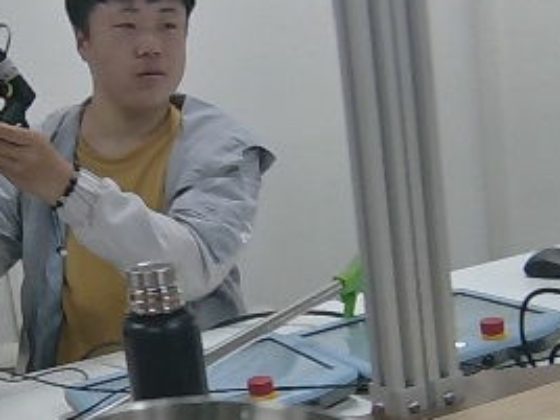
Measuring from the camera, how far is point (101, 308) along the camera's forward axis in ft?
5.122

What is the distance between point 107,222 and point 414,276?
2.064 ft

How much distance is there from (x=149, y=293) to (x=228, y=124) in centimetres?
77.0

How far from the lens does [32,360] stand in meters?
1.605

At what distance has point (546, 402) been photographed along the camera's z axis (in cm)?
72.2

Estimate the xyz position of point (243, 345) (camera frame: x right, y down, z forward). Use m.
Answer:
(-0.041, 0.155, 1.111)

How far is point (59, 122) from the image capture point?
1648 millimetres

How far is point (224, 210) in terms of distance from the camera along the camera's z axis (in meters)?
1.448

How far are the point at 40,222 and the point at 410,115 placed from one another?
1.004m

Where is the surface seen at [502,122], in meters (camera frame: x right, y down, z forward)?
(0.598, -0.235, 2.797)

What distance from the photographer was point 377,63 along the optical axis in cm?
71.6

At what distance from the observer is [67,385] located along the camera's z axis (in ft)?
3.956

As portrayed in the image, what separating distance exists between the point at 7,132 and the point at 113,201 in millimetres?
167

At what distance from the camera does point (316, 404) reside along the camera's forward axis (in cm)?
105.4

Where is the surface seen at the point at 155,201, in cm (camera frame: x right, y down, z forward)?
(-19.9, -1.4, 155.4)

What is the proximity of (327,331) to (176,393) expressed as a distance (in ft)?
1.613

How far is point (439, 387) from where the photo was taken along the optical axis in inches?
29.84
